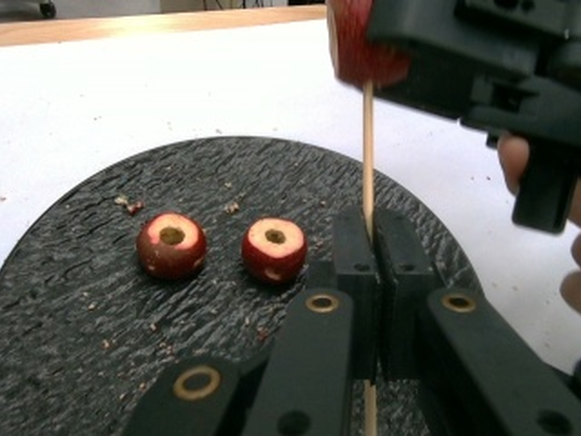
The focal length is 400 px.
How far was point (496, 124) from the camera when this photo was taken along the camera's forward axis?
0.13 m

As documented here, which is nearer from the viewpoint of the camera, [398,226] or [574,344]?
[398,226]

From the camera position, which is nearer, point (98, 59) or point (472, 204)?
point (472, 204)

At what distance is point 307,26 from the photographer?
0.46 m

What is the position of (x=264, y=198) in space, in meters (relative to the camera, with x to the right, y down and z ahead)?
(-0.015, -0.011, 0.228)

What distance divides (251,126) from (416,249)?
235mm

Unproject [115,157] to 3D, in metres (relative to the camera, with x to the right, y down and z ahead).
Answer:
(-0.107, -0.037, 0.252)

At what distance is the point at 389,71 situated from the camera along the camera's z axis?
9.0 cm

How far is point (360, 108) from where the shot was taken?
1.127ft

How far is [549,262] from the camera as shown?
0.24 meters

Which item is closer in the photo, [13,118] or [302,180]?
[302,180]

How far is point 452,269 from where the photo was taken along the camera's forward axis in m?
0.20

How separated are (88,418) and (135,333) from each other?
0.114ft

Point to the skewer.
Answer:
(365, 144)

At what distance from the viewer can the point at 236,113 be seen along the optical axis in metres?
0.31

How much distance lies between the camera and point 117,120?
0.28 metres

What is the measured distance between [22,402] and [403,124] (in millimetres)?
309

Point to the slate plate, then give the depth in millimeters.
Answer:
(51,300), 162 millimeters

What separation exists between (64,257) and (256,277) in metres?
0.08
